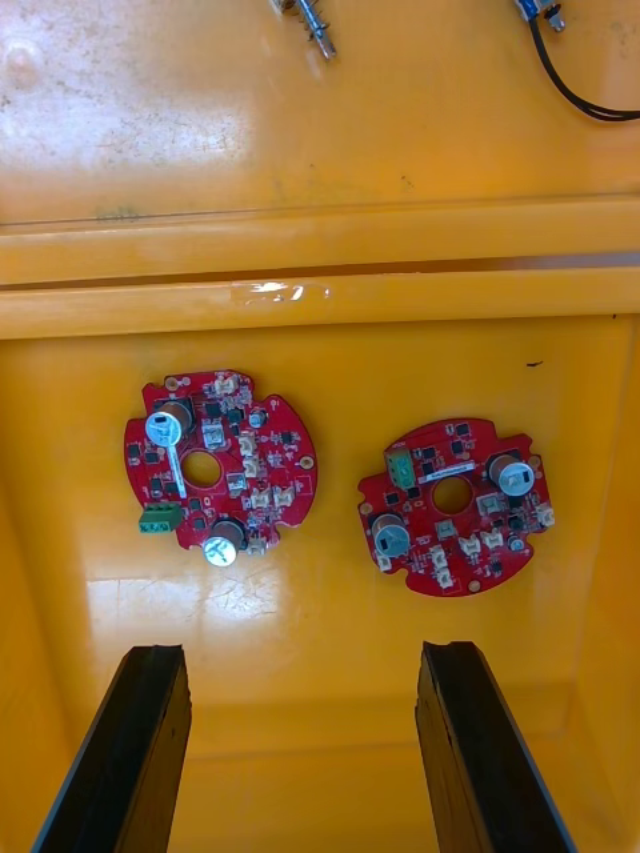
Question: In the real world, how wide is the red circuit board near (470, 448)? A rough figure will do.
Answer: Approximately 4 inches

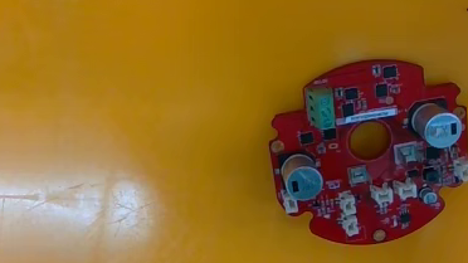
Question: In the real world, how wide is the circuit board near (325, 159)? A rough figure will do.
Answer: Approximately 4 inches

